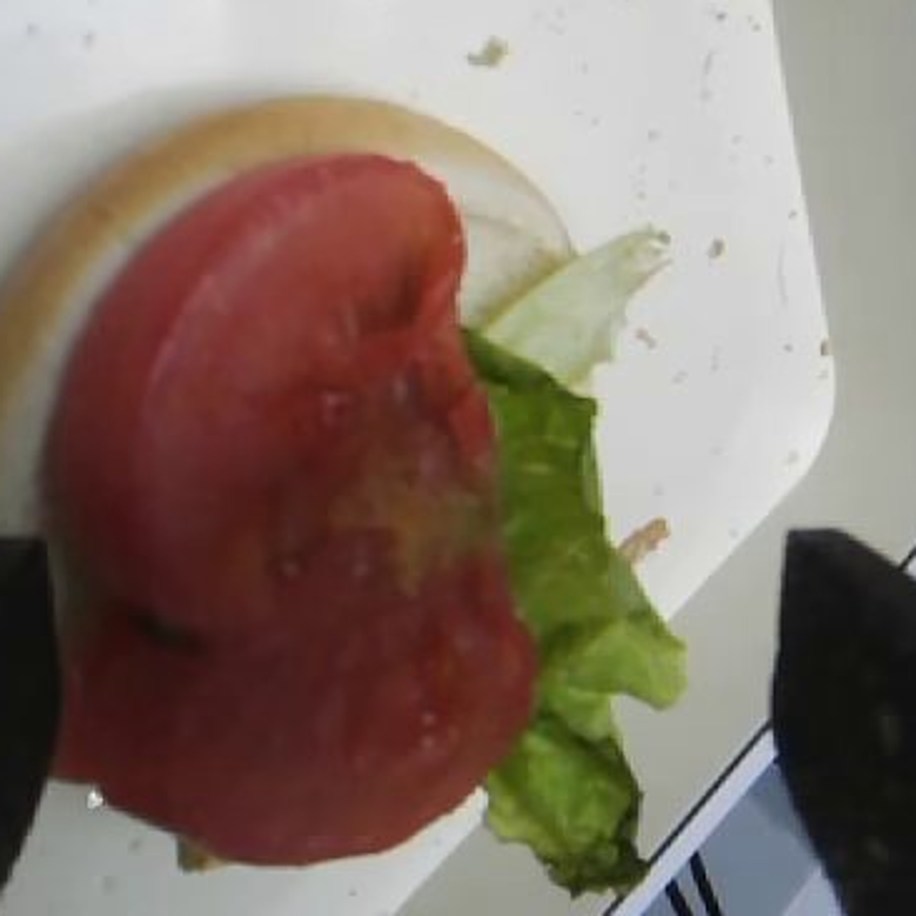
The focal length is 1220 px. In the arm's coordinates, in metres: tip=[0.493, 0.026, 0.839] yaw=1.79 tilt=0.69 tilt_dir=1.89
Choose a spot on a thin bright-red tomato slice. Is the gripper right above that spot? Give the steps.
Thin bright-red tomato slice: at (289, 509)
Where the gripper would land: (303, 549)
Gap right in the picture: about -0.001 m
Gap up in the picture: about 0.004 m
Picture right, in the arm's axes = (cos(yaw), sin(yaw)) = (cos(1.79), sin(1.79)) = (-0.217, 0.976)
Picture up, in the arm's axes = (-sin(yaw), cos(yaw)) = (-0.976, -0.217)
Move = gap right * picture right + gap up * picture up = -0.001 * (-0.217, 0.976) + 0.004 * (-0.976, -0.217) = (-0.004, -0.002) m
New position = tip + move = (0.493, 0.026) + (-0.004, -0.002) = (0.489, 0.024) m
Distance to move = sqrt((-0.004)^2 + (-0.002)^2) = 0.004 m
Lined up (within 0.02 m)? 0.004 < 0.02, so yes
